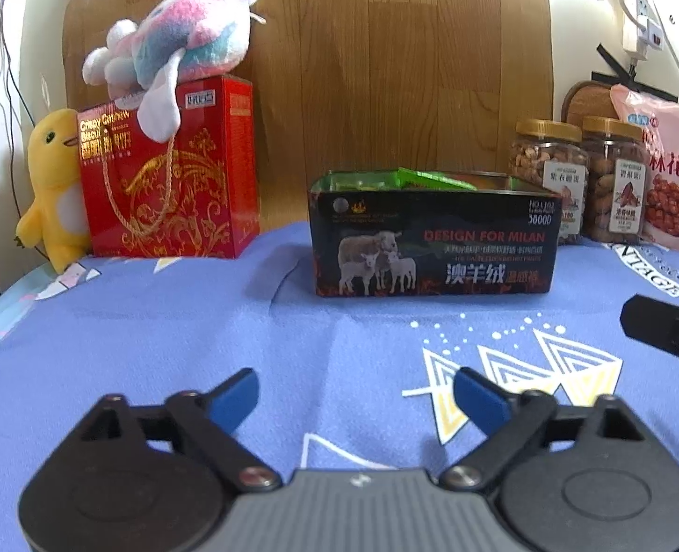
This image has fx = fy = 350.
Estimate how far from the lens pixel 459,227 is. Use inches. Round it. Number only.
9
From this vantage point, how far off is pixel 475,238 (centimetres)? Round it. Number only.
24
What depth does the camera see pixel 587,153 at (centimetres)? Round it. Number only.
34
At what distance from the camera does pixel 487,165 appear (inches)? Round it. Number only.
17
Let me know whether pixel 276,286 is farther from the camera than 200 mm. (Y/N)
Y
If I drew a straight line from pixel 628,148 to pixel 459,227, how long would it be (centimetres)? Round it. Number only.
31
